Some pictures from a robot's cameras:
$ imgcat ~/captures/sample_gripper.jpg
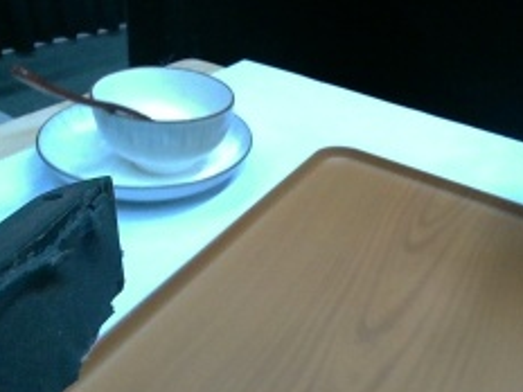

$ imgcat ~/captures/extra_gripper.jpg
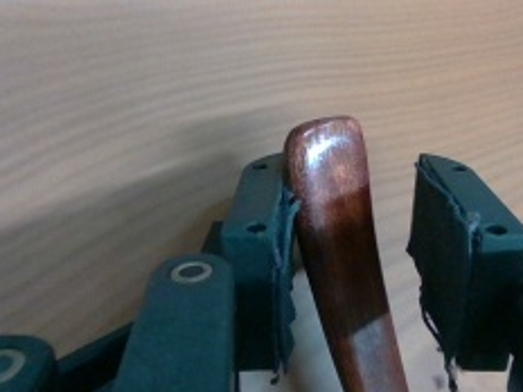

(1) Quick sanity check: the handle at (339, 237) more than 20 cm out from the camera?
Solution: no
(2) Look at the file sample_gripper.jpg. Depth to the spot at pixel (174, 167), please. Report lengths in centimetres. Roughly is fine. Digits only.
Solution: 41
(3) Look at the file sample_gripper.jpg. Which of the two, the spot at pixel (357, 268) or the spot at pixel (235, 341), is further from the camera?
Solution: spot at pixel (357, 268)
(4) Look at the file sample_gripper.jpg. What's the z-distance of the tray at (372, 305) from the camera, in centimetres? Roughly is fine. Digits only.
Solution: 32
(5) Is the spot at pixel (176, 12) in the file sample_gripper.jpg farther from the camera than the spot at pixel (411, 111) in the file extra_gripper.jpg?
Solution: yes
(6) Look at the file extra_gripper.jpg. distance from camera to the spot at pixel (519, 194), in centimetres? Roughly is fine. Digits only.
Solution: 15
